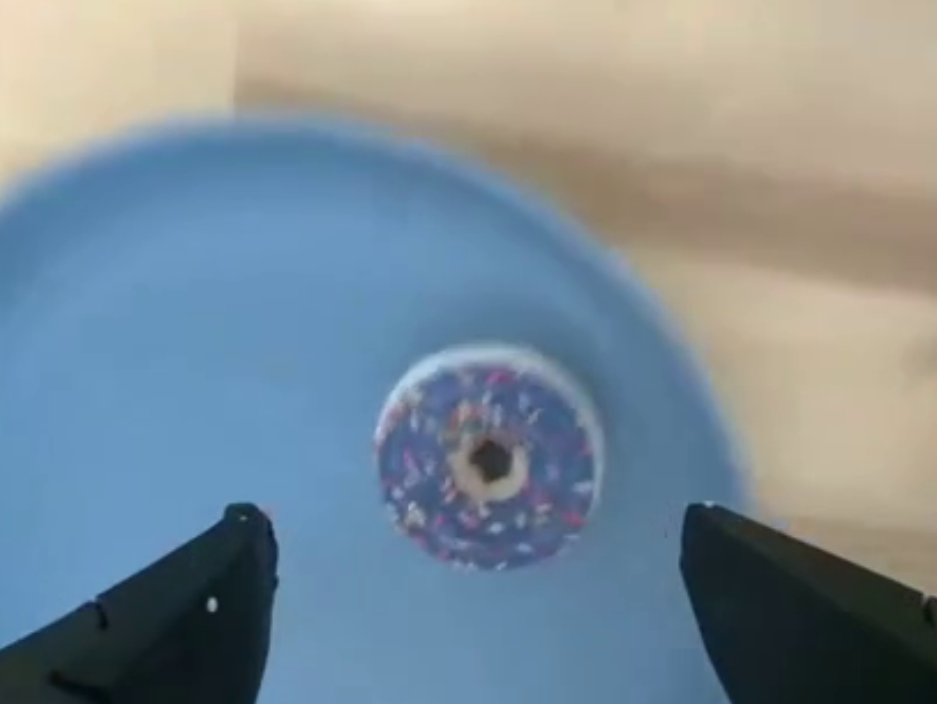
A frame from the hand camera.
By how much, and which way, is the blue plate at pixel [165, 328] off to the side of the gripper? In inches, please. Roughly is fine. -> Left by 3 inches.
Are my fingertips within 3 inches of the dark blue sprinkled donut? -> Yes.
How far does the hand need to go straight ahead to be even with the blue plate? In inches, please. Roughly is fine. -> Around 3 inches.
